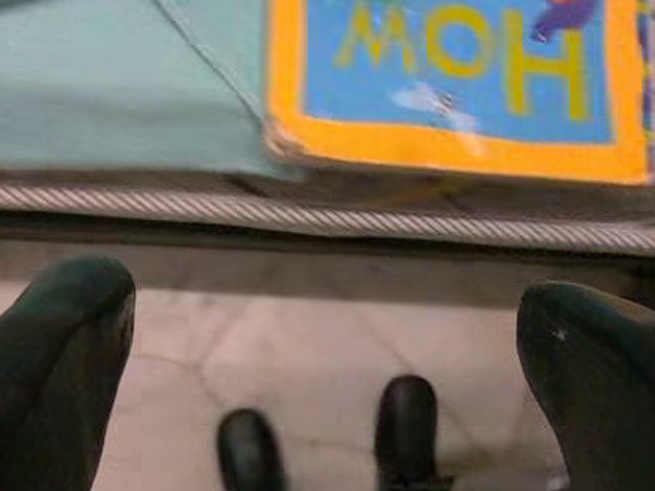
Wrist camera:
Could you estimate how far the spot at (305, 72) is from the camera?
roughly 8.9 inches

The spot at (15, 368) nearer to the lens than the spot at (422, 98)? (Y/N)
Y

nearer the camera? the spot at (183, 488) or the spot at (73, 347)
the spot at (73, 347)

Is distance camera to the spot at (246, 98) smaller than 6 inches? (Y/N)
N

Distance of the spot at (596, 456) from the lens?
roughly 3.2 inches

Checking: how far is the spot at (422, 98) from the spot at (183, 488)?
roughly 21.4 inches

